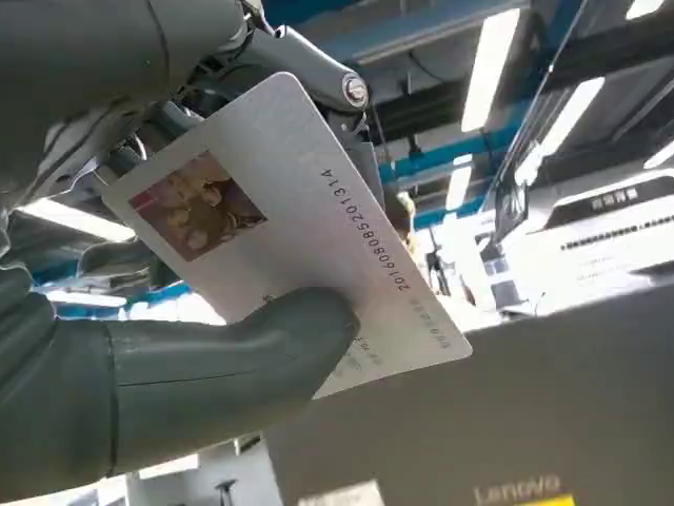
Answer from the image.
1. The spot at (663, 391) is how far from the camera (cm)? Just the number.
30.3
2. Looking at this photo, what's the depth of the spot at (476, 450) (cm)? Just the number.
31.6
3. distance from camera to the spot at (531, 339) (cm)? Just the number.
31.6
